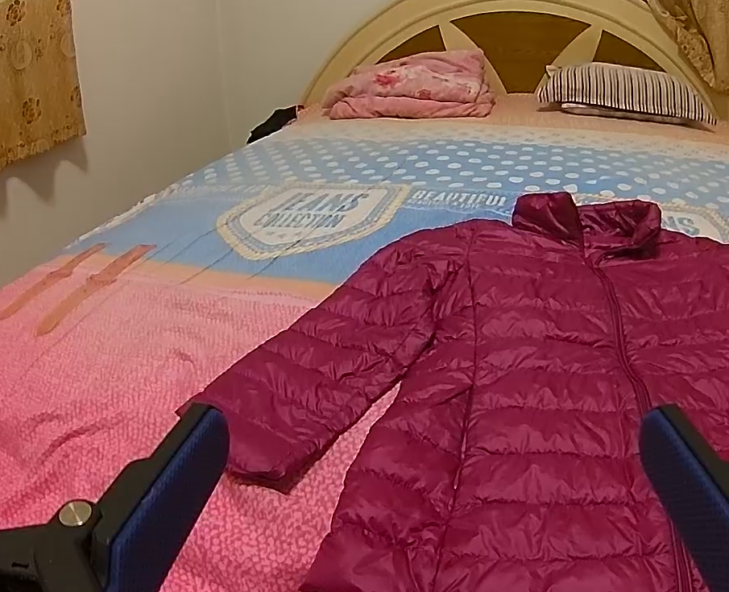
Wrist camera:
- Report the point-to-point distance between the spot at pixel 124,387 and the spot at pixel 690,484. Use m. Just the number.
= 0.503
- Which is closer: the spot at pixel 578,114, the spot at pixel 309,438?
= spot at pixel 309,438
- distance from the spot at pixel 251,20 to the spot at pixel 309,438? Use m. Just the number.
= 2.182
